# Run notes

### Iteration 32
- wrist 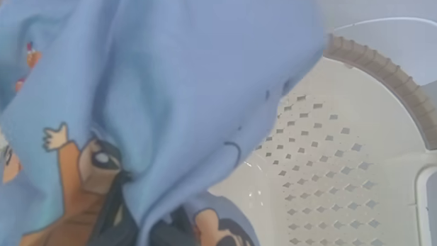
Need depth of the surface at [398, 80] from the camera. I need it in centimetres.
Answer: Around 19.8 centimetres

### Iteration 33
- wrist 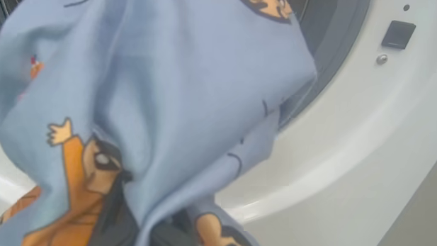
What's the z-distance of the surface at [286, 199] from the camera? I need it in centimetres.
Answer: Around 36.7 centimetres
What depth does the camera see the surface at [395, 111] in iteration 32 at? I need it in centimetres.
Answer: Around 21.6 centimetres
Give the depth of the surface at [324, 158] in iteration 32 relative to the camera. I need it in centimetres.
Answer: Around 27.6 centimetres
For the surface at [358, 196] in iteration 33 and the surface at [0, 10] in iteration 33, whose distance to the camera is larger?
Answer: The surface at [358, 196] in iteration 33
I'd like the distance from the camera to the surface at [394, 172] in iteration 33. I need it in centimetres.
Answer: Around 36.6 centimetres
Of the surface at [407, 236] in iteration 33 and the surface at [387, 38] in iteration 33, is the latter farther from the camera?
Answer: No
